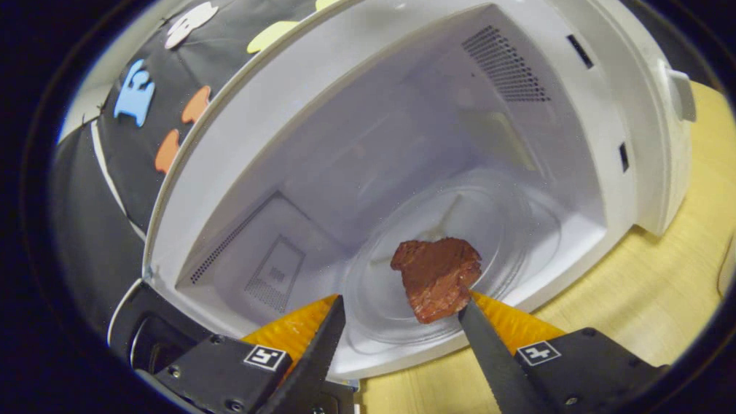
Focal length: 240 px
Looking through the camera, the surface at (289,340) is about 9.0 cm away.
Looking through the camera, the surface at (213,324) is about 13.2 cm away.
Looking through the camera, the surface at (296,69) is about 7.6 cm away.
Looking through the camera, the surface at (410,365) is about 17.2 cm away.
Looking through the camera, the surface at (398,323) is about 19.8 cm away.
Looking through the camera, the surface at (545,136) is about 11.6 cm away.
